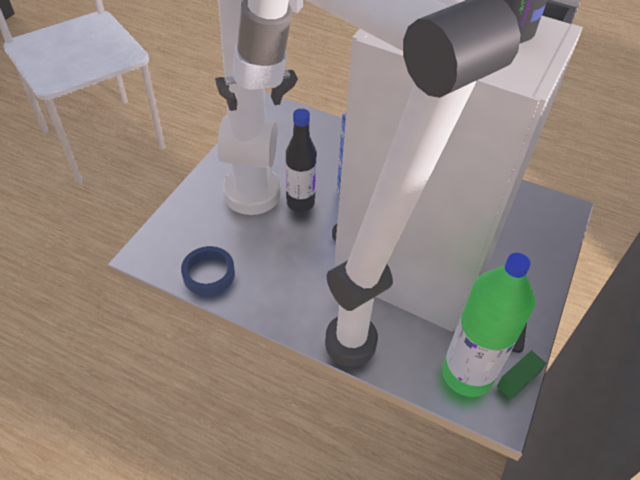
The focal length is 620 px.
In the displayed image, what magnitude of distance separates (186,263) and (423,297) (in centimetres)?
43.7

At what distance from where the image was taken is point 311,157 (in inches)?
46.12

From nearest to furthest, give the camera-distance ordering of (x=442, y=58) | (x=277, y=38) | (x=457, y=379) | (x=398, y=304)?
1. (x=442, y=58)
2. (x=277, y=38)
3. (x=457, y=379)
4. (x=398, y=304)

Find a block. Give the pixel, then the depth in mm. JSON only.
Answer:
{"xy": [521, 374], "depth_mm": 1019}

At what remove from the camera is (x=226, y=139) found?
1.146m

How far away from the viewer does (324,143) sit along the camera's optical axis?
1.410 metres

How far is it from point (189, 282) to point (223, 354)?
40.59 inches

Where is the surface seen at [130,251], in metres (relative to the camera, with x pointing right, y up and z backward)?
(-0.365, -0.022, -1.198)

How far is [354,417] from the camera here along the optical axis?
197.9cm

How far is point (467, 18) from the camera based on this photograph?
1.674 ft

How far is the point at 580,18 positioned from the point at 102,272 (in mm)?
2922

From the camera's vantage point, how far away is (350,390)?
2.037 meters

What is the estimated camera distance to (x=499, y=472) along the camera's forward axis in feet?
6.175

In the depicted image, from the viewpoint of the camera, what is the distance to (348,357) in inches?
40.60

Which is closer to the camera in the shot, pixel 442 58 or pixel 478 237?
pixel 442 58

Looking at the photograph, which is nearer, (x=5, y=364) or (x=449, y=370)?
(x=449, y=370)

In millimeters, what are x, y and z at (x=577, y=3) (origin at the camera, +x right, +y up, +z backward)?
(372, 341, -899)

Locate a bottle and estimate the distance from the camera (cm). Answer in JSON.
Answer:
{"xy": [489, 327], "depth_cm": 87.0}

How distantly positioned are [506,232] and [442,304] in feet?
0.932
